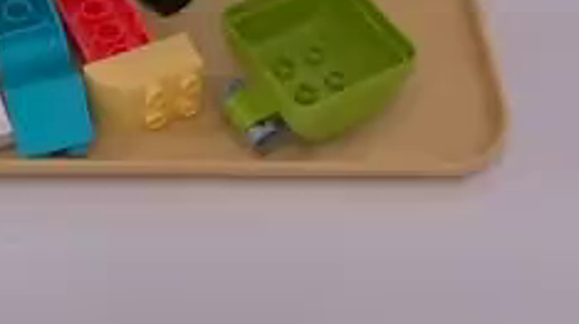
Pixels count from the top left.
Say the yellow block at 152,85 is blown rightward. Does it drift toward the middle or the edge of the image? The middle.
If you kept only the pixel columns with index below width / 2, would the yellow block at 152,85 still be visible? Yes.
